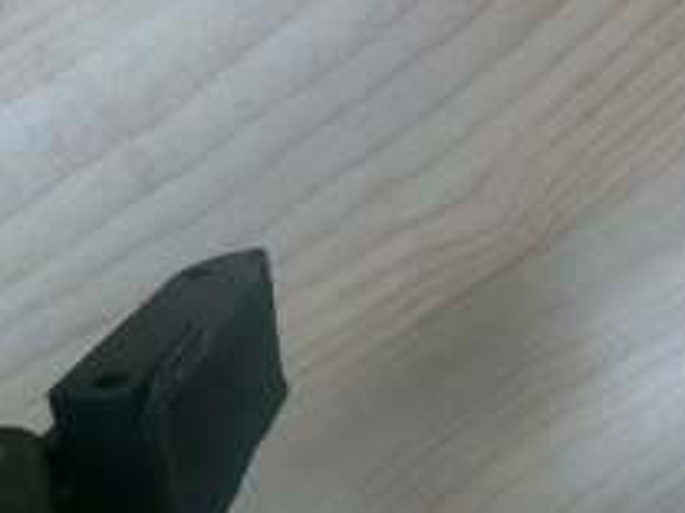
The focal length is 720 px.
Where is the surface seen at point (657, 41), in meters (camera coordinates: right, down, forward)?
(0.070, -0.048, 0.152)

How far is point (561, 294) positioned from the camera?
15.0 centimetres

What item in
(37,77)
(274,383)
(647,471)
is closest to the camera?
(274,383)

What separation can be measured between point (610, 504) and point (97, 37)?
148 mm

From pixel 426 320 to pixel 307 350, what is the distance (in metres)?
0.026

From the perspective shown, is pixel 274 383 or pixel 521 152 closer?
pixel 274 383

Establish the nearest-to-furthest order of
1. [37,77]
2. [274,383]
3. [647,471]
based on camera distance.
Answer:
1. [274,383]
2. [647,471]
3. [37,77]

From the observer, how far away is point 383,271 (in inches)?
6.09

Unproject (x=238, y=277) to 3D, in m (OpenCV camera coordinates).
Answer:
(-0.013, 0.003, 0.099)

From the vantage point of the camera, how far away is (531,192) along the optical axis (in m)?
0.152

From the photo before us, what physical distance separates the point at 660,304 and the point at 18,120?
0.141 metres

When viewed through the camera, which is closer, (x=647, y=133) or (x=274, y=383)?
(x=274, y=383)

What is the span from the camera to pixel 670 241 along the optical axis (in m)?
0.148

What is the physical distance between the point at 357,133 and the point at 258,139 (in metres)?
0.021

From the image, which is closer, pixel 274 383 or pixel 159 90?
pixel 274 383

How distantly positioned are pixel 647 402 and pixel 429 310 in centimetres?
5.2

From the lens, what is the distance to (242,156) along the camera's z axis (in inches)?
6.31

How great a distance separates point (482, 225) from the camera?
6.03 inches

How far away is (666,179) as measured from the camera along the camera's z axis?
0.491 feet

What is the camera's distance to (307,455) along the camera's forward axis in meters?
0.153

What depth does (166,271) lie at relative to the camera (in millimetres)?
160

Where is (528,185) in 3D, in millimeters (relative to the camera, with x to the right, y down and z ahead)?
(41, -16, 153)
